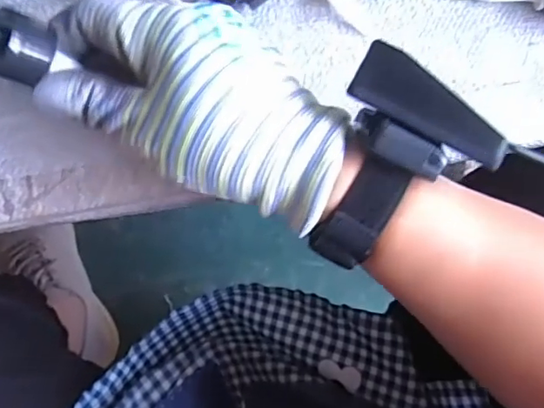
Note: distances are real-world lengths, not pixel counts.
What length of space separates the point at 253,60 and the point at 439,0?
0.472 feet

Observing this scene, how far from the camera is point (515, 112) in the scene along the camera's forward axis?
0.32 m

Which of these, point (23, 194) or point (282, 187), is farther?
point (23, 194)

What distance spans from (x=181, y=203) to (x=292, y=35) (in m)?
0.12

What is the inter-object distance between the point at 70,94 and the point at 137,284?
1.679 feet

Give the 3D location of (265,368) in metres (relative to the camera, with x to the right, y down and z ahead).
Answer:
(-0.004, 0.112, 0.394)

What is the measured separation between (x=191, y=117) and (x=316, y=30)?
124 millimetres

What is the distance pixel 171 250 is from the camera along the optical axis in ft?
2.38

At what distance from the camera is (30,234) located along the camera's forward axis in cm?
69.0

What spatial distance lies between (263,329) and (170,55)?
24.6 cm

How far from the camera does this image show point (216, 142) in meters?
0.23

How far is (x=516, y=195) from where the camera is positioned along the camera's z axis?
0.32m

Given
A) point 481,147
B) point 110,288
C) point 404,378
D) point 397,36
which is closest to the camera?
point 481,147

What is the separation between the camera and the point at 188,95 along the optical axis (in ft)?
0.75

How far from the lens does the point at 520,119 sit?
1.051 feet

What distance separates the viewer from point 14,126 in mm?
323

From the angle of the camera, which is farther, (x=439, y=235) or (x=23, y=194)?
(x=23, y=194)

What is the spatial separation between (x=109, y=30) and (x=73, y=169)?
0.11m

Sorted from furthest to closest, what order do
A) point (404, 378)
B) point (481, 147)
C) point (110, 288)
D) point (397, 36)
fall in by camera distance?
point (110, 288) > point (404, 378) > point (397, 36) > point (481, 147)

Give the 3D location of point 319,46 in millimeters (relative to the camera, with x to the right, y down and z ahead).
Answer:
(28, -93, 318)

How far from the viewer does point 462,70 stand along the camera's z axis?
31.8 cm

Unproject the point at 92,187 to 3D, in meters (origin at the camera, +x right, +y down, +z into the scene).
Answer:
(-0.101, -0.010, 0.325)
